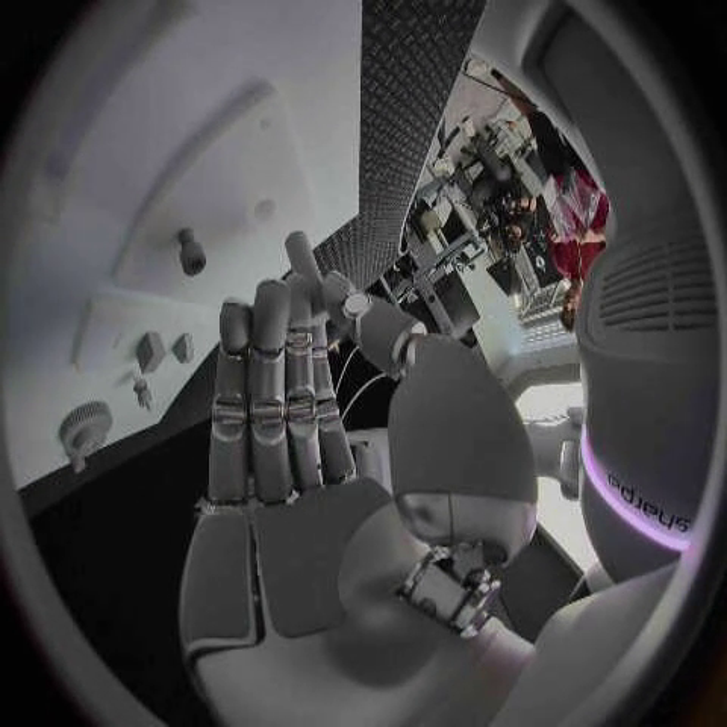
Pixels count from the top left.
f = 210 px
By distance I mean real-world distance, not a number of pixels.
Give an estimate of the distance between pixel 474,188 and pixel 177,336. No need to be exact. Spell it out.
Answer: two hundred sixty-five centimetres
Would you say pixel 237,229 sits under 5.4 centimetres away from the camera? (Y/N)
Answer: N
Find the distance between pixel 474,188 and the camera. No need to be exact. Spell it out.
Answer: one hundred seventy-four centimetres
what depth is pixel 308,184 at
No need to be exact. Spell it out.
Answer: thirteen centimetres
